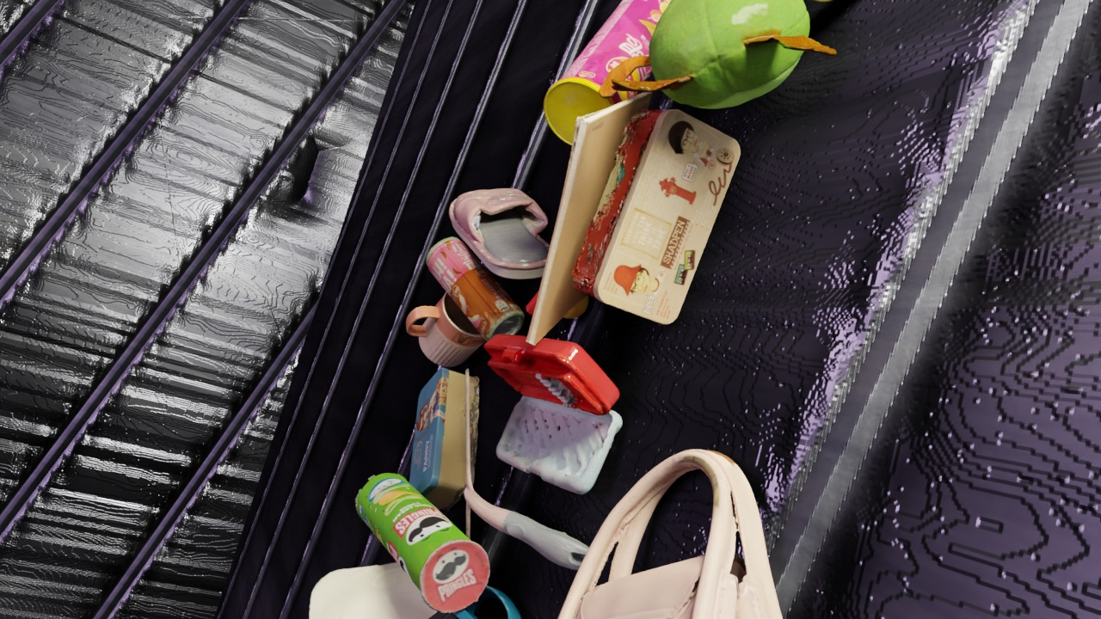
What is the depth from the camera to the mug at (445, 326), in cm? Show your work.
Edge pixels: (419, 306), (463, 362)
Real span parallel to the image plane: about 9.6 cm
Apparent span = sqrt((463 - 419)^2 + (362 - 306)^2) = 71 px
Focal length: about 790 px
Depth = focal length * real span / apparent span = 790 * 9.6 / 71 = 106.8 cm
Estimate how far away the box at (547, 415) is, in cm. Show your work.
Edge pixels: (555, 339), (555, 486)
Real span parallel to the image plane: about 14.2 cm
Apparent span = 486 - 339 = 147 px
Depth = focal length * real span / apparent span = 790 * 14.2 / 147 = 76.3 cm
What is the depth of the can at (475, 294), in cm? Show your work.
Edge pixels: (434, 244), (514, 335)
Real span parallel to the image plane: about 15.1 cm
Apparent span = sqrt((514 - 434)^2 + (335 - 244)^2) = 121 px
Depth = focal length * real span / apparent span = 790 * 15.1 / 121 = 98.6 cm
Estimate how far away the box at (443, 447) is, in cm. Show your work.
Edge pixels: (453, 370), (440, 509)
Real span parallel to the image plane: about 17.9 cm
Apparent span = sqrt((453 - 440)^2 + (509 - 370)^2) = 140 px
Depth = focal length * real span / apparent span = 790 * 17.9 / 140 = 101.0 cm
